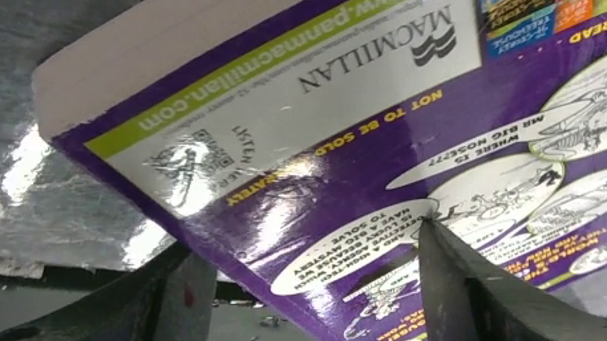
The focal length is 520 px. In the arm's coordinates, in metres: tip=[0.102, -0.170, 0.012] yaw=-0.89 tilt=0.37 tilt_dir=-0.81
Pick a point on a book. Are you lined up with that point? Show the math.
Book: pixel (509, 81)
Going straight down, the gripper lands at: (317, 235)
Gap right in the picture ≈ 0.036 m
Gap up in the picture ≈ 0.057 m
Picture right, in the arm's axes = (cos(yaw), sin(yaw)) = (cos(-0.89), sin(-0.89)) = (0.629, -0.777)
Picture up, in the arm's axes = (-sin(yaw), cos(yaw)) = (0.777, 0.629)
Move = gap right × picture right + gap up × picture up = 0.036 × (0.629, -0.777) + 0.057 × (0.777, 0.629) = (0.067, 0.008) m
Goal = tip + move = (0.102, -0.170) + (0.067, 0.008) = (0.169, -0.162) m
Length of the move = √(0.067² + 0.008²) = 0.067 m
Lined up (within 0.02 m)? 0.067 ≥ 0.02, so no
